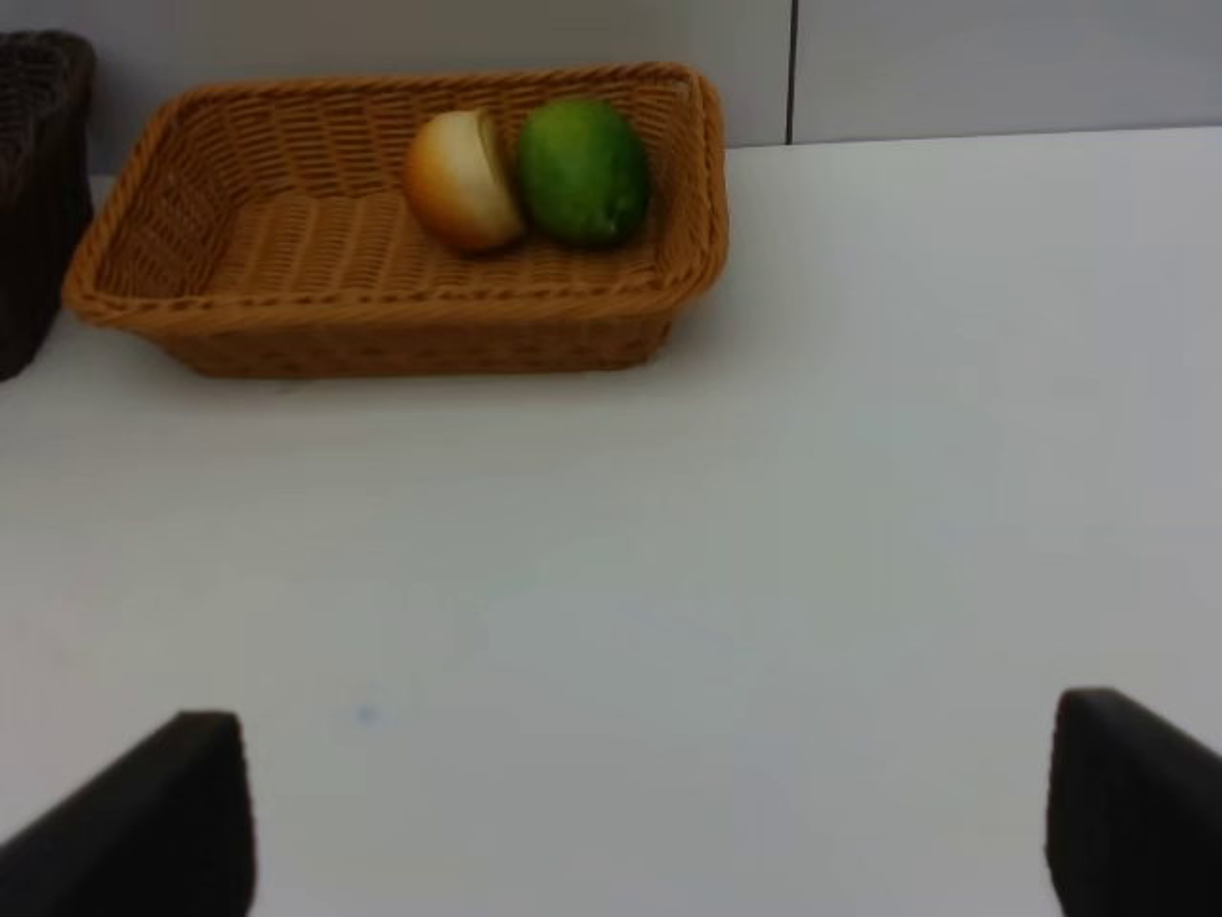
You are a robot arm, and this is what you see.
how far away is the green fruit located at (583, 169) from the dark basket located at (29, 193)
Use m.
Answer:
~0.241m
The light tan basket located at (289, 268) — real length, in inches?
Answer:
~11.0in
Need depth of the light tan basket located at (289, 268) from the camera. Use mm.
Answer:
~569mm
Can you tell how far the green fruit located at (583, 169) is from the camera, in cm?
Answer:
~52.2cm
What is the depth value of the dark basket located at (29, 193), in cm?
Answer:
~50.4cm
